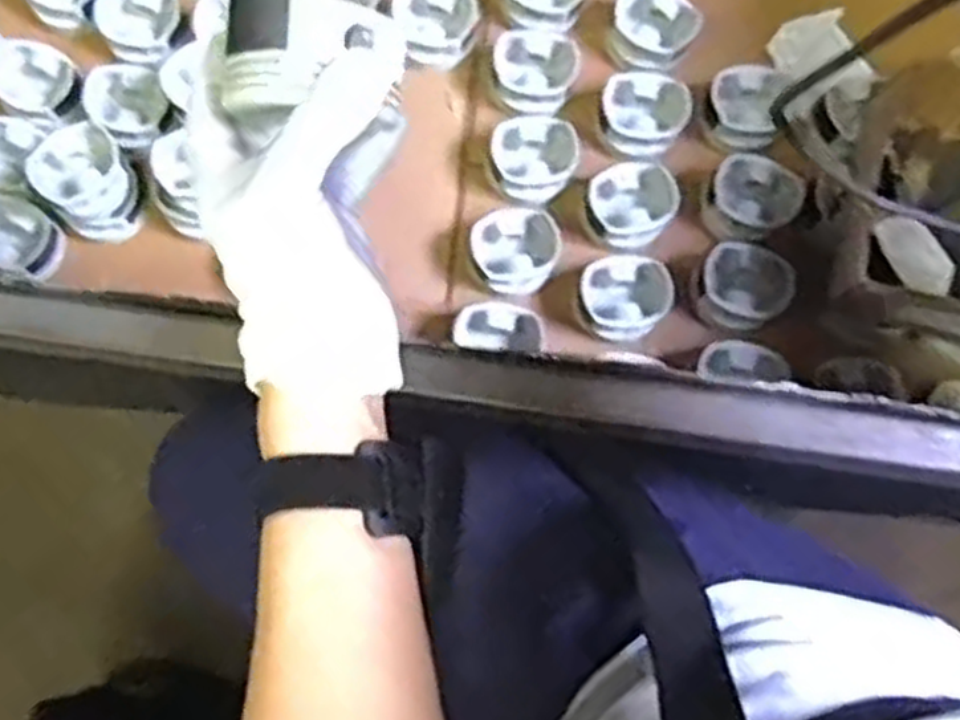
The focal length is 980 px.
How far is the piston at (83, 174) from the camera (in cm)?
86.9
